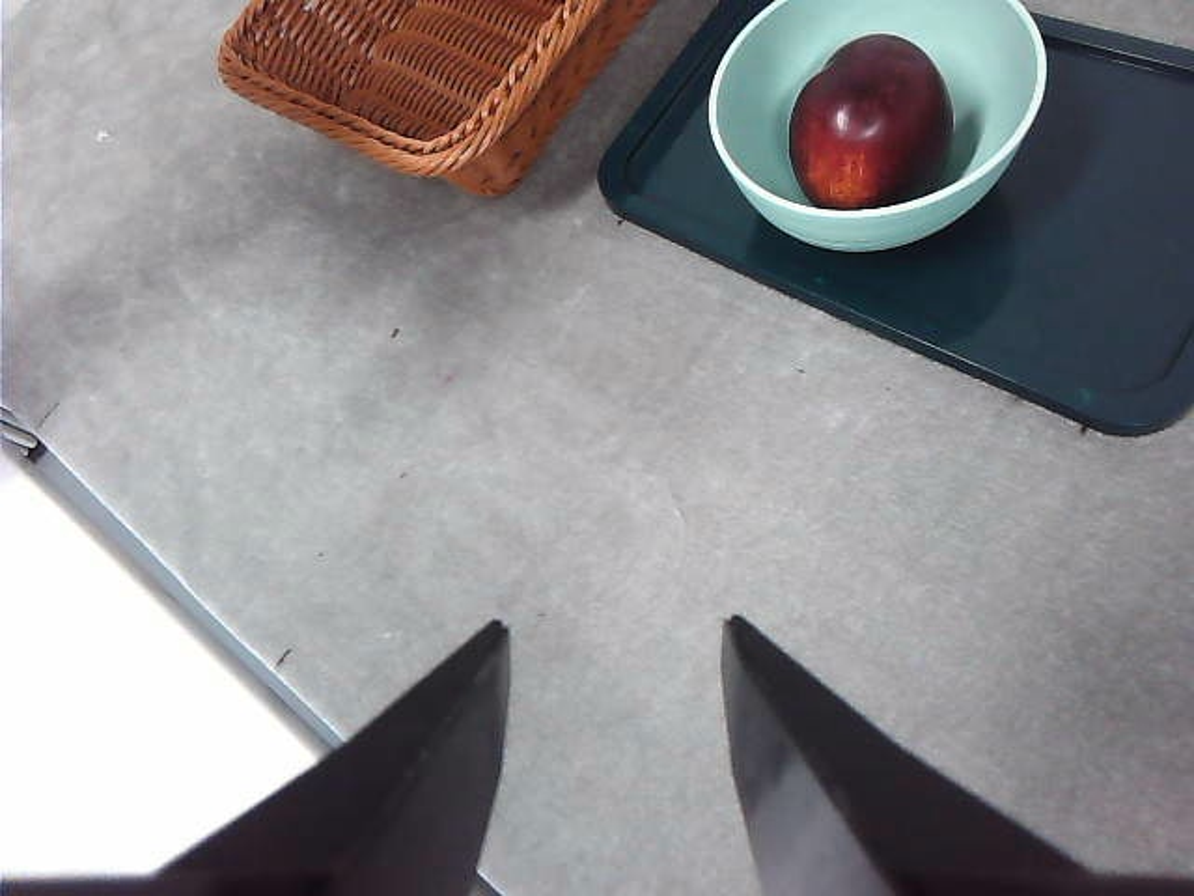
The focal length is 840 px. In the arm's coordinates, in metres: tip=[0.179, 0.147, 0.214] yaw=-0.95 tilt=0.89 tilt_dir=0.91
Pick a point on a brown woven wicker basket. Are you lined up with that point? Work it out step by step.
Brown woven wicker basket: pixel (444, 88)
Spot straight below the gripper: (798, 777)
Offset right in the picture: about -0.151 m
Offset up in the picture: about 0.348 m
Picture right, in the arm's axes = (cos(yaw), sin(yaw)) = (cos(-0.95), sin(-0.95)) = (0.582, -0.813)
Picture up, in the arm's axes = (-sin(yaw), cos(yaw)) = (0.813, 0.582)
Move = offset right * picture right + offset up * picture up = -0.151 * (0.582, -0.813) + 0.348 * (0.813, 0.582) = (0.195, 0.325) m
Target = tip + move = (0.179, 0.147) + (0.195, 0.325) = (0.374, 0.472) m
Distance to move = sqrt(0.195^2 + 0.325^2) = 0.379 m
Lined up (within 0.02 m)? 0.379 >= 0.02, so no
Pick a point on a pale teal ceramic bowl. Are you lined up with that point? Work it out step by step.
Pale teal ceramic bowl: pixel (984, 45)
Spot straight below the gripper: (798, 777)
Offset right in the picture: about 0.102 m
Offset up in the picture: about 0.256 m
Picture right, in the arm's axes = (cos(yaw), sin(yaw)) = (cos(-0.95), sin(-0.95)) = (0.582, -0.813)
Picture up, in the arm's axes = (-sin(yaw), cos(yaw)) = (0.813, 0.582)
Move = offset right * picture right + offset up * picture up = 0.102 * (0.582, -0.813) + 0.256 * (0.813, 0.582) = (0.267, 0.066) m
Target = tip + move = (0.179, 0.147) + (0.267, 0.066) = (0.446, 0.213) m
Distance to move = sqrt(0.267^2 + 0.066^2) = 0.275 m
Lined up (within 0.02 m)? 0.275 >= 0.02, so no
